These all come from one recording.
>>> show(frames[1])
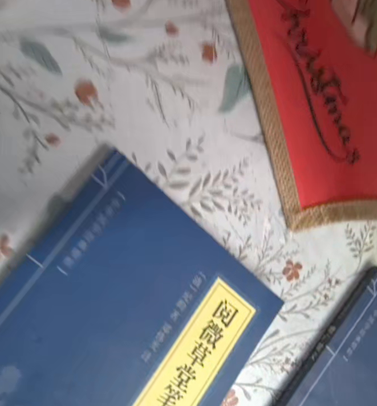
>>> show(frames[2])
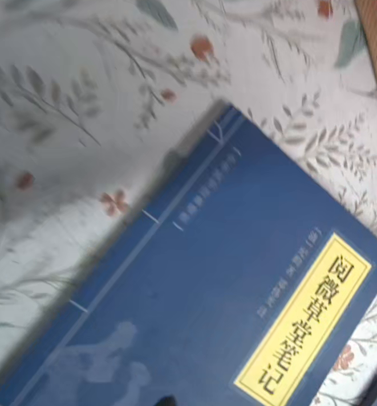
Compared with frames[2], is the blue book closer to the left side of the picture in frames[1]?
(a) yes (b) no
a
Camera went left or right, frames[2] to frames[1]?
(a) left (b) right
b
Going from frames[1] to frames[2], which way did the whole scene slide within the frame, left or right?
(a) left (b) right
b
